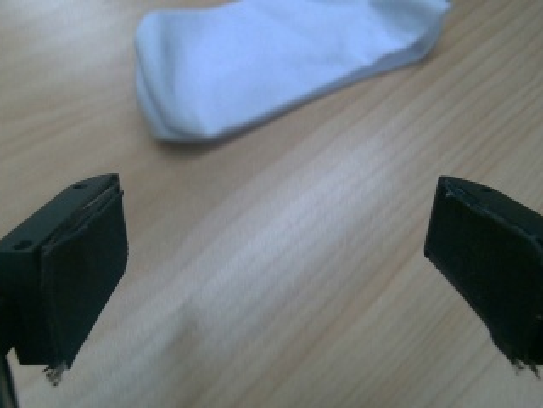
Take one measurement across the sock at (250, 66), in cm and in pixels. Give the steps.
Actual size ≈ 16.6 cm
Edge pixels: (136, 81), (434, 44)
Apparent size = √((434 - 136)² + (81 - 44)²) = 300 px
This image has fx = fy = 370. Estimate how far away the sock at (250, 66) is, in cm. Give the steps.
Depth = focal length × actual size / apparent size = 370 × 16.6 / 300 = 20.5 cm
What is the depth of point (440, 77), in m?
0.209
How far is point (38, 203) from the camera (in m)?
0.167
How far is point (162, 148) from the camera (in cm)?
18.3
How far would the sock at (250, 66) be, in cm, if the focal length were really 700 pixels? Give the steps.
Depth = focal length × actual size / apparent size = 700 × 16.6 / 300 = 38.7 cm
